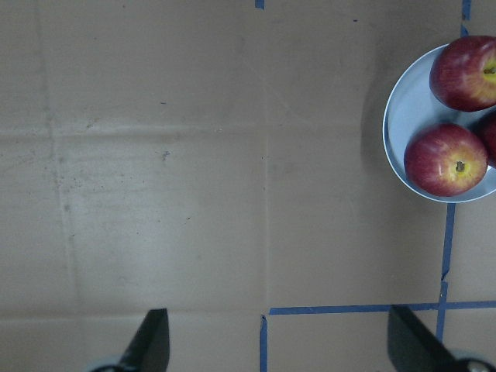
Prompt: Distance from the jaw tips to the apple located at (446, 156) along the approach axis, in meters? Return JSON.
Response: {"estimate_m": 0.221}

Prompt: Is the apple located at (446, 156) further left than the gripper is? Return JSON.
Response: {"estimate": false}

